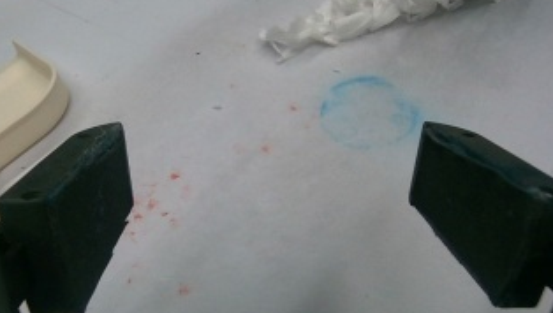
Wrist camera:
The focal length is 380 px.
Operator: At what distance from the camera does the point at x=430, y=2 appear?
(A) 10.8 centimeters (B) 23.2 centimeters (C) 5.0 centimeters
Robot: B
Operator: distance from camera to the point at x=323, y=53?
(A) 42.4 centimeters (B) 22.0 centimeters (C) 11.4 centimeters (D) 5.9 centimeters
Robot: B
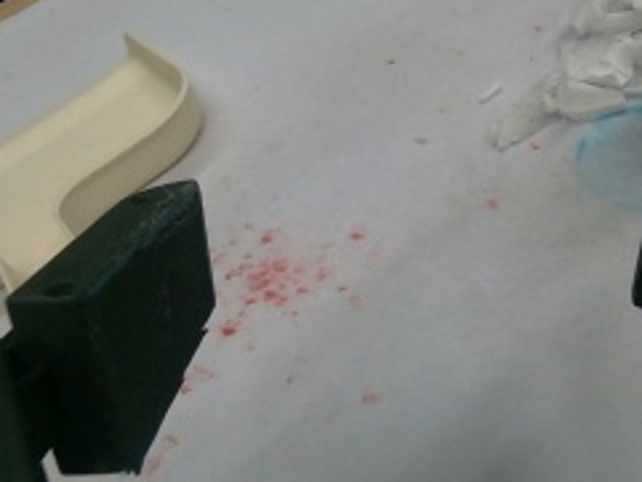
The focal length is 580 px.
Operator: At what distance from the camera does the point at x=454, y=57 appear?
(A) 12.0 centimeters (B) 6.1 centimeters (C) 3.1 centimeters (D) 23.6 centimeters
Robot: D
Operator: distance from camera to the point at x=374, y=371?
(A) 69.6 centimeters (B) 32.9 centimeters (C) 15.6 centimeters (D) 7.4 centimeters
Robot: C
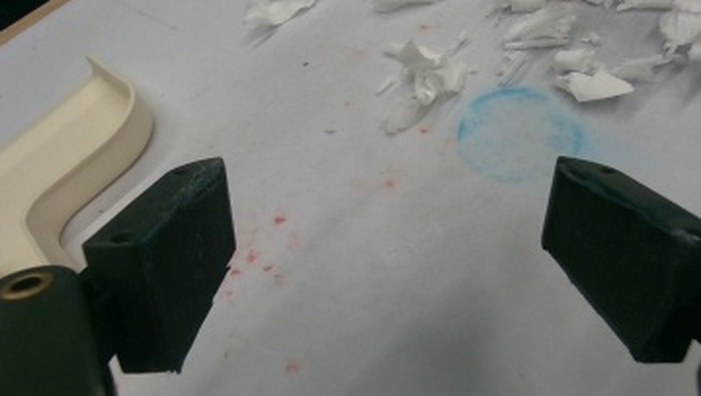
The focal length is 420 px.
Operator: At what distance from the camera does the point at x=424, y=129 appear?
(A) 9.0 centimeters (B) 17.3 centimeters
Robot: B
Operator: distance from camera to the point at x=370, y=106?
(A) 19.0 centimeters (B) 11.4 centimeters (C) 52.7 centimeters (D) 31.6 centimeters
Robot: A
